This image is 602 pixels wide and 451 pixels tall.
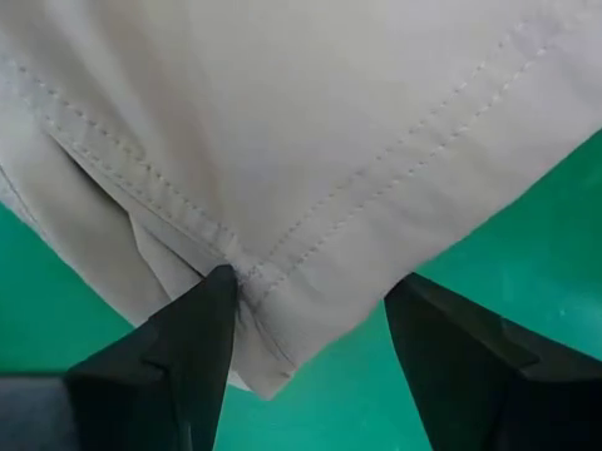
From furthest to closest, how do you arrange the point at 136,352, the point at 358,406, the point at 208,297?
the point at 358,406 → the point at 208,297 → the point at 136,352

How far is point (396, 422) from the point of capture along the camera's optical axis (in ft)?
0.57

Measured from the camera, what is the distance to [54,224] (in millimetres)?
102

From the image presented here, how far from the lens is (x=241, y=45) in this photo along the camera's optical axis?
0.10 metres

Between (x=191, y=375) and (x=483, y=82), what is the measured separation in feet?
0.33

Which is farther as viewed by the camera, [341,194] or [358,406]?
[358,406]

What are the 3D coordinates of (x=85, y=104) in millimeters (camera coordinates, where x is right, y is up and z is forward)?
(-54, 30, 97)

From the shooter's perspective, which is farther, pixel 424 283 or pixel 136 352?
pixel 424 283

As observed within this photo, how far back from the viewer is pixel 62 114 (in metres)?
0.10

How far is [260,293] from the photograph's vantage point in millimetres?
110

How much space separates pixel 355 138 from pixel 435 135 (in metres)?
0.02

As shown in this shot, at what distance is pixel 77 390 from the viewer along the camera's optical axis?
0.03m

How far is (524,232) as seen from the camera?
0.16 meters

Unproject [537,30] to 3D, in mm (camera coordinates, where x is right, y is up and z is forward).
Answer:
(62, 51, 111)

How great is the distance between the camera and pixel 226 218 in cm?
11.1

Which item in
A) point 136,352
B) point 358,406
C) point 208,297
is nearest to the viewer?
point 136,352

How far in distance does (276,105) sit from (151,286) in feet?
0.20

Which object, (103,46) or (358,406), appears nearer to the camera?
(103,46)

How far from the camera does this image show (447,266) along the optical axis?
0.503ft

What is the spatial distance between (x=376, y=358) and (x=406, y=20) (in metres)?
0.12

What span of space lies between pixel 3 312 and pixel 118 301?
33 millimetres

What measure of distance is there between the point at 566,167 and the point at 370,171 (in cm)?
9.5

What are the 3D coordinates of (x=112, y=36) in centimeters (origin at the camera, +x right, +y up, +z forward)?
(-4.5, 4.5, 9.4)
